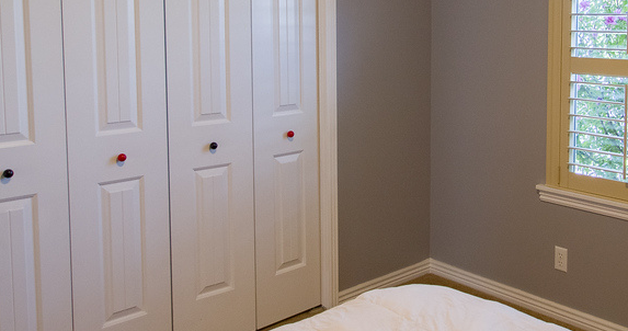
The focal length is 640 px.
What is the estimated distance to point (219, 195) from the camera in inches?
115

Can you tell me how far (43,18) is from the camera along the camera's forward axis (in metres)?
2.43

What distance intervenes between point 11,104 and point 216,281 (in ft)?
3.54

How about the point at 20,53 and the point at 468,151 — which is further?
the point at 468,151

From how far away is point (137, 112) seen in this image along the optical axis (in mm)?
2676

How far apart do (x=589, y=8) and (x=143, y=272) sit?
2.15 m

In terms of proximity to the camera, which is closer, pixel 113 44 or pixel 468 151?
pixel 113 44

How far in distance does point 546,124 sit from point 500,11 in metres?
0.61

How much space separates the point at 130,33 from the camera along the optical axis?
2.60m

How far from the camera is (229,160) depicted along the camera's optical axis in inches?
115

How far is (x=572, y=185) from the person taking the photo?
2.83m

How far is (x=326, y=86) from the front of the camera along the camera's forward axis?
311 cm

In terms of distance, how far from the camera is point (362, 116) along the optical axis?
3263mm

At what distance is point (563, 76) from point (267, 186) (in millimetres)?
1439

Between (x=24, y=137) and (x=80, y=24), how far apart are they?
1.43 feet

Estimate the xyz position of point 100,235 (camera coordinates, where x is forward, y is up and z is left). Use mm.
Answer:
(2690, -245, 772)

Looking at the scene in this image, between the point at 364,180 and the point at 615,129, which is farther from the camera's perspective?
the point at 364,180

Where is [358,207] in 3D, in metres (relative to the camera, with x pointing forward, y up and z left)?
(3.35, -0.21, -0.25)

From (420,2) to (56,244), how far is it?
1995 millimetres

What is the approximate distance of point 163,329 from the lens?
2.89m

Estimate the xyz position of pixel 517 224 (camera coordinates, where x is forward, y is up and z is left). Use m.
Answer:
(3.14, -0.30, -1.02)
